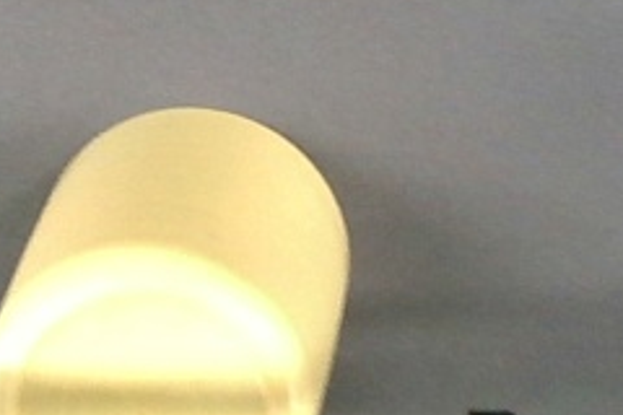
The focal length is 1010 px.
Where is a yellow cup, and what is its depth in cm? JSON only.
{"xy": [170, 338], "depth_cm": 16.0}
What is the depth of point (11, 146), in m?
0.245
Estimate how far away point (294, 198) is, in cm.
20.8
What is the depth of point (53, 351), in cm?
16.4
